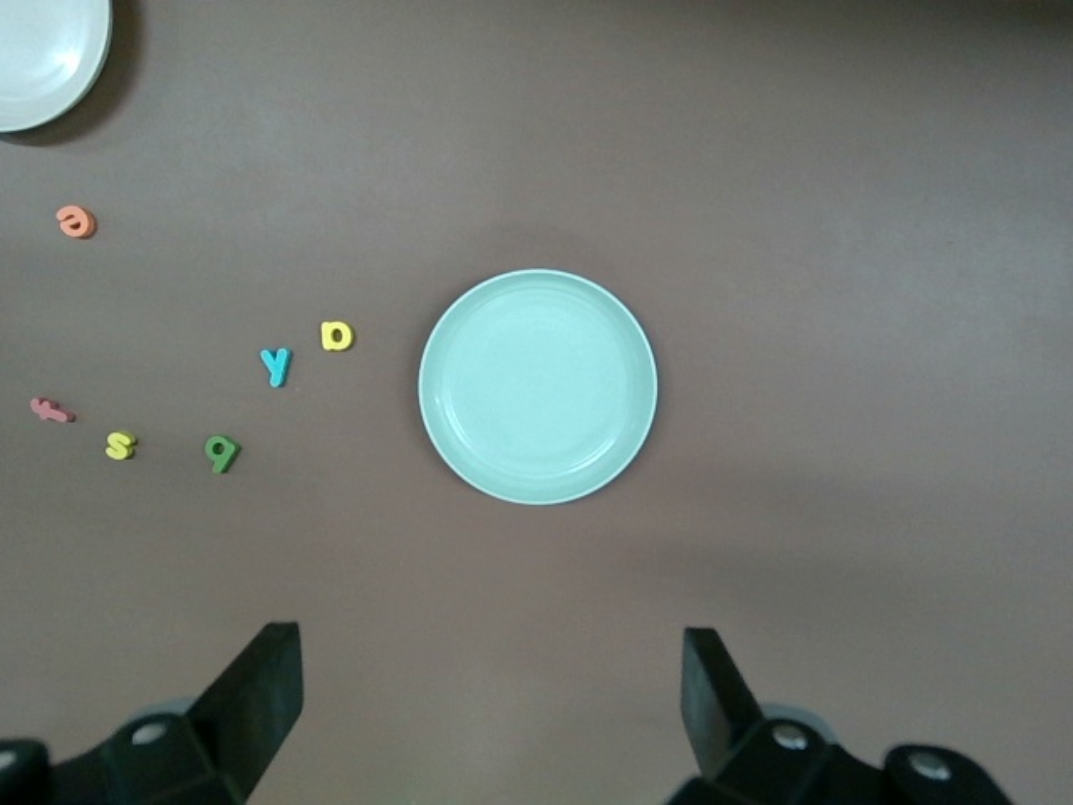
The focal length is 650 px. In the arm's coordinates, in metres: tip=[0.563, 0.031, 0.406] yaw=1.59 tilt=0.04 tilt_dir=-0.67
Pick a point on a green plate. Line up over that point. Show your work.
Green plate: at (537, 386)
Going straight down, the gripper lands at: (535, 405)
Offset right in the image ≈ 0.002 m
Offset up in the image ≈ 0.017 m
Image right, in the arm's axes = (cos(yaw), sin(yaw)) = (cos(1.59), sin(1.59)) = (-0.019, 1.000)
Image up, in the arm's axes = (-sin(yaw), cos(yaw)) = (-1.000, -0.019)
Move = offset right × image right + offset up × image up = 0.002 × (-0.019, 1.000) + 0.017 × (-1.000, -0.019) = (-0.017, 0.002) m
Goal = tip + move = (0.563, 0.031) + (-0.017, 0.002) = (0.546, 0.033) m
Length of the move = √((-0.017)² + 0.002²) = 0.017 m
Already lined up (within 0.02 m)? 0.017 < 0.02, so yes
